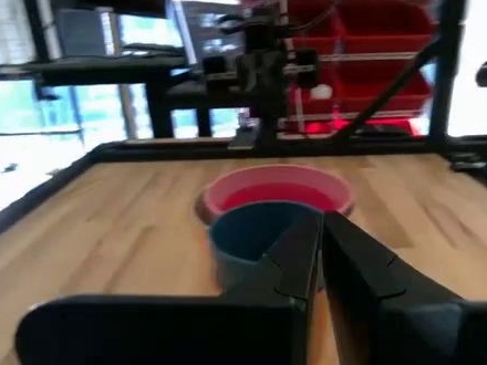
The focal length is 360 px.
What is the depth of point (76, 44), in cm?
108.9
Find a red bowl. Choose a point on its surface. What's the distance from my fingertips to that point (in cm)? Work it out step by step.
Where the fingertips would meet: at (316, 232), depth: about 11.0 cm
Red bowl: at (291, 183), depth: about 43.8 cm
Ahead = object depth - fingertip depth = 43.8 - 11.0 = 32.8 cm
Right of the fingertips: about 0.0 cm
Down from the fingertips: about -0.3 cm
Distance = sqrt(ahead^2 + right^2 + down^2) = sqrt(32.8^2 + 0.0^2 + (-0.3)^2) = 32.8 cm
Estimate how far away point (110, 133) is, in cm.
306.9
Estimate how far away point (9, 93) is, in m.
2.577
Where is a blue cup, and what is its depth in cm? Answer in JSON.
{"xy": [247, 230], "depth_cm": 25.0}
